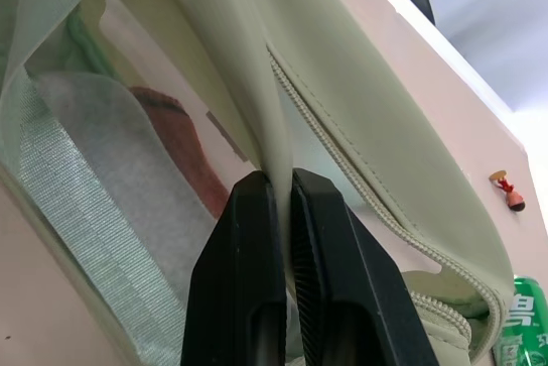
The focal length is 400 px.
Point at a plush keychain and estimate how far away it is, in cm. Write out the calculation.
Position in the image: (515, 202)
Edges: (496, 173), (520, 209)
Size in pixels = sqrt((520 - 496)^2 + (209 - 173)^2) = 43 px
Real size ≈ 6.3 cm
Distance from the camera = focal length * real size / size in pixels = 400 * 6.3 / 43 = 58.6 cm
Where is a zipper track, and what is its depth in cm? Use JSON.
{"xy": [425, 302], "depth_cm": 10.9}
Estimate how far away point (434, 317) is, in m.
0.11
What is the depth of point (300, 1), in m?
0.11
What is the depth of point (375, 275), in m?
0.06
